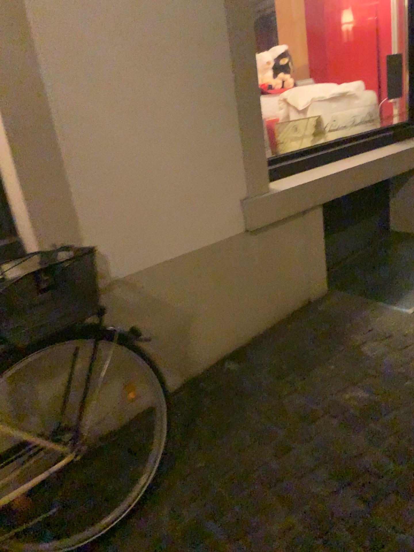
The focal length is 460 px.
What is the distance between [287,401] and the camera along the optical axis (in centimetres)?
192

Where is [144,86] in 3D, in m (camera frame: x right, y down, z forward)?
(-0.23, -0.70, 1.74)

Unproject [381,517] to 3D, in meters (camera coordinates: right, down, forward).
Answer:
(0.53, 0.75, 1.39)

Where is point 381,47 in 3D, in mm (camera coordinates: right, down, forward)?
(1309, -1658, 3414)

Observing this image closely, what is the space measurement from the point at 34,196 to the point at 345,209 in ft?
7.03

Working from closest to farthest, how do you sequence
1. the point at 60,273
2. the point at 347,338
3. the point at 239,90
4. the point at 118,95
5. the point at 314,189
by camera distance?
1. the point at 60,273
2. the point at 118,95
3. the point at 239,90
4. the point at 347,338
5. the point at 314,189

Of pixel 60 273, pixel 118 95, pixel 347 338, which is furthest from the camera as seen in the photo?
pixel 347 338

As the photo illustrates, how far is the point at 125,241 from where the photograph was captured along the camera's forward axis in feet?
5.95

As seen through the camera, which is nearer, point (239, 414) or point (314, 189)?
point (239, 414)

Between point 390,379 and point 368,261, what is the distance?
3.99ft

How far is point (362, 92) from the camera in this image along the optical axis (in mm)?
3432

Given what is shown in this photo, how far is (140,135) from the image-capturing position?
177cm

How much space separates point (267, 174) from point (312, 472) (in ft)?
5.17

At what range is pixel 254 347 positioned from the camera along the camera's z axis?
233 cm

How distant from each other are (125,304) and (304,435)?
0.86 metres

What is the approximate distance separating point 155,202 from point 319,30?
2.92m

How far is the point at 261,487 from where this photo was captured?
1.55 metres

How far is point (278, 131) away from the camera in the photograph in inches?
121

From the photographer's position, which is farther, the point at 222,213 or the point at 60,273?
the point at 222,213

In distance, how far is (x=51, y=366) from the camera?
5.49 feet

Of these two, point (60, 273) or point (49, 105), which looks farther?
point (49, 105)

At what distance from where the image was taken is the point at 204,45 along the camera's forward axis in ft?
6.21

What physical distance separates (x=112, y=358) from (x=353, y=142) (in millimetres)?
2181
